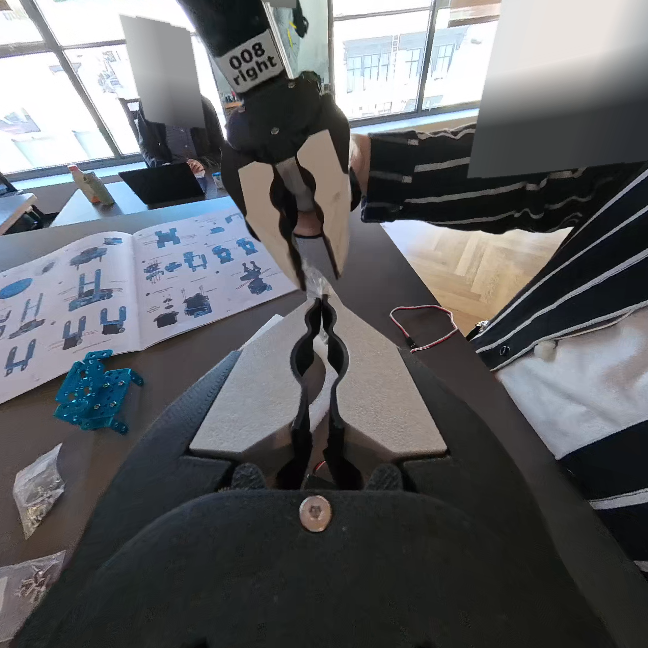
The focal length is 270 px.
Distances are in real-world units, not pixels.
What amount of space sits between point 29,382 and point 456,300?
6.175 feet

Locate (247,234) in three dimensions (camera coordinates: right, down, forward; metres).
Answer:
(-0.130, -0.153, 0.461)

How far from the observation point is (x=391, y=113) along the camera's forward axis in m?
3.20

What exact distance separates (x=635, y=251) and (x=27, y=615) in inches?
18.30

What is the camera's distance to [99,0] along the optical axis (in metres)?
2.11

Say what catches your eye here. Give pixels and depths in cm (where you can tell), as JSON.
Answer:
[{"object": "open instruction booklet", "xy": [140, 280], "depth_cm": 39.5}, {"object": "dark table", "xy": [368, 280], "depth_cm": 36.7}, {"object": "blue metal bracket", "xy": [95, 393], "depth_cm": 24.9}, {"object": "servo cable", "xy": [424, 326]}]

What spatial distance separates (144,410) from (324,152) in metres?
0.28

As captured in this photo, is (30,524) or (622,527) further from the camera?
(30,524)

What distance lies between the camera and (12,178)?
8.978 feet

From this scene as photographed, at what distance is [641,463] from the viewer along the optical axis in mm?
159

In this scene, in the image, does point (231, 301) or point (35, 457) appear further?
point (231, 301)

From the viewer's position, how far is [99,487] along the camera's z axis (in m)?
0.23

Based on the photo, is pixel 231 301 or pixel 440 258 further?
pixel 440 258

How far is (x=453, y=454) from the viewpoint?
0.208 ft

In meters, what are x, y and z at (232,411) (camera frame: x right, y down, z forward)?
(-0.025, 0.024, 0.074)

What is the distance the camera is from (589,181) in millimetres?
263

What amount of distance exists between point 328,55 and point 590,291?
12.180 feet

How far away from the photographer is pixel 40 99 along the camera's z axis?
240.7 centimetres
